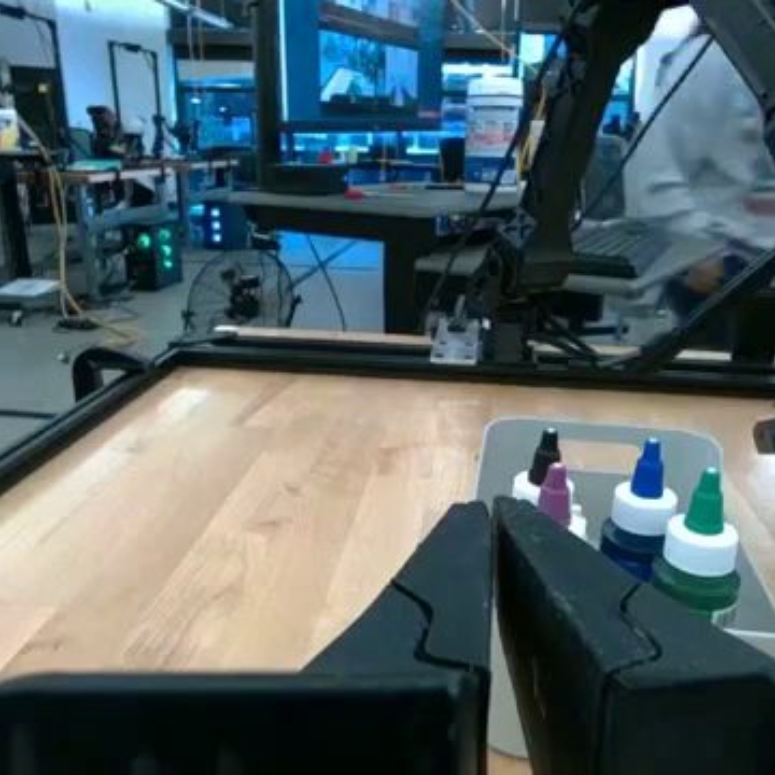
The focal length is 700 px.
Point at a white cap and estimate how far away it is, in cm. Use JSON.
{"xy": [698, 552], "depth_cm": 27.6}
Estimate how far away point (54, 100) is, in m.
3.817
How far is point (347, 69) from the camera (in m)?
1.308
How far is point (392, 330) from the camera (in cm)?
118.1
